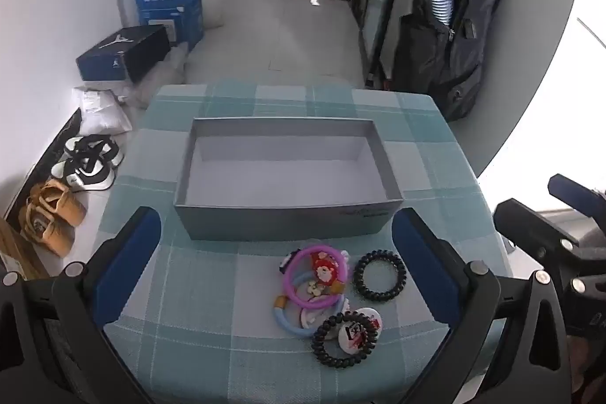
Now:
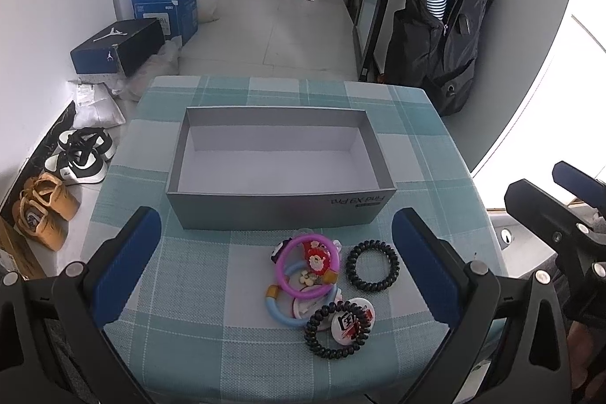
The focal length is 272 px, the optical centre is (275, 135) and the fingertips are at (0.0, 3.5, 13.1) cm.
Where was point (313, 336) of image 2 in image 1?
[320, 346]
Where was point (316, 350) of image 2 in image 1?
[323, 358]
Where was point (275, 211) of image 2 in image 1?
[283, 222]
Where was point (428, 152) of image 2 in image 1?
[436, 160]
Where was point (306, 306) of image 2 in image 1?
[314, 316]
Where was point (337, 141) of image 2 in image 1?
[344, 151]
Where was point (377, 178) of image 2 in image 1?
[385, 188]
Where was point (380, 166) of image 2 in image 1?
[387, 175]
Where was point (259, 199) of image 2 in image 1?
[268, 211]
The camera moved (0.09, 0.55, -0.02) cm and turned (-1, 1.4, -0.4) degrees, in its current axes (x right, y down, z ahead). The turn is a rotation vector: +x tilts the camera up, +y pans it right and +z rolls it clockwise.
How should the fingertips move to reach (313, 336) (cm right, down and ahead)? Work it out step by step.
In image 1: (320, 346)
Lens distortion: too large to triangulate
Depth ~ 16.1 cm
Right of the camera ~ 2.8 cm
Down from the camera ~ 15.1 cm
From the fingertips = (right, down, depth) - fingertips = (2.8, 15.1, 16.1) - (0.0, 3.5, 13.1) = (2.8, 11.6, 3.0) cm
Between the fingers? no
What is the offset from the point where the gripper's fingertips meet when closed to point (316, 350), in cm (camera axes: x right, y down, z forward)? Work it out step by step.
In image 1: (323, 358)
Lens distortion: too large to triangulate
Depth ~ 15.6 cm
Right of the camera ~ 3.1 cm
Down from the camera ~ 16.2 cm
From the fingertips = (right, down, depth) - fingertips = (3.1, 16.2, 15.6) - (0.0, 3.5, 13.1) = (3.1, 12.7, 2.5) cm
Between the fingers? no
